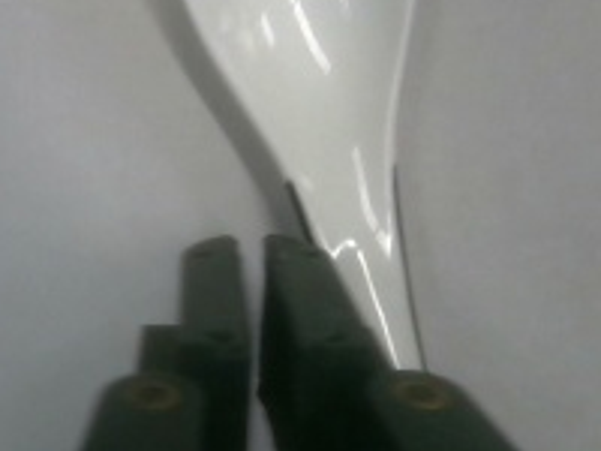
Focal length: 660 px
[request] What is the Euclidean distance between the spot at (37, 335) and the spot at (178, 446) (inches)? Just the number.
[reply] 2.7
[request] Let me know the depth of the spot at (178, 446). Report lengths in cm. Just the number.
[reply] 6.0
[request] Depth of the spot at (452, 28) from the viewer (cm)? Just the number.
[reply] 13.0
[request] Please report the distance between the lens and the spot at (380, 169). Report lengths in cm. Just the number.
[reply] 10.9
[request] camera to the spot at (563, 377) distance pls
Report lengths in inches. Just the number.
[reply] 5.1
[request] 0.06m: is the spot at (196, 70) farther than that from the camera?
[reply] yes
